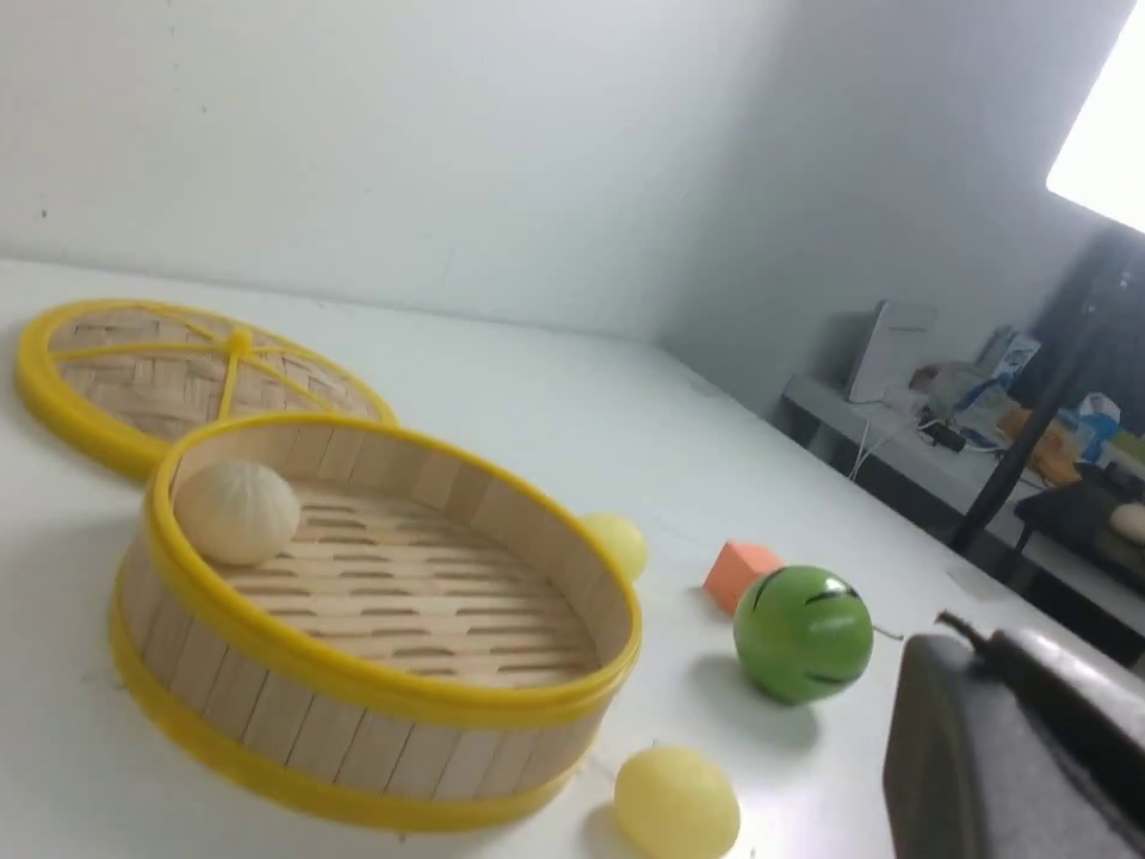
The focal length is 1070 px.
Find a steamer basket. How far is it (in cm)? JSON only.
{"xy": [384, 672], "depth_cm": 37.9}
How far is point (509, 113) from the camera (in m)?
0.952
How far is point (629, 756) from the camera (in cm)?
51.2
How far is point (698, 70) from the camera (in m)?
1.071
